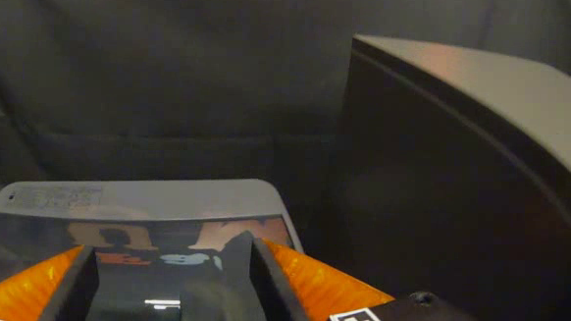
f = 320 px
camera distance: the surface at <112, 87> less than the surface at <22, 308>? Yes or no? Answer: No.
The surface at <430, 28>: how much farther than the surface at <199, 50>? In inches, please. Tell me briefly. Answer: 4in.
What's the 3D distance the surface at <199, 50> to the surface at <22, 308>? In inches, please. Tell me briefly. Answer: roughly 23in
